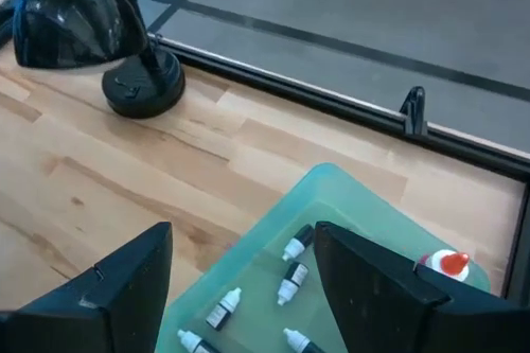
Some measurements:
Would you say the end effector should go up or down, in its camera view, to point directly at the red-topped dropper?
Down.
What is the remaining forward travel for the fingers to reach the red-topped dropper?
About 0.133 m.
How far do the fingertips need to slide left or right to match up with the red-topped dropper?
0.172 m to the right.
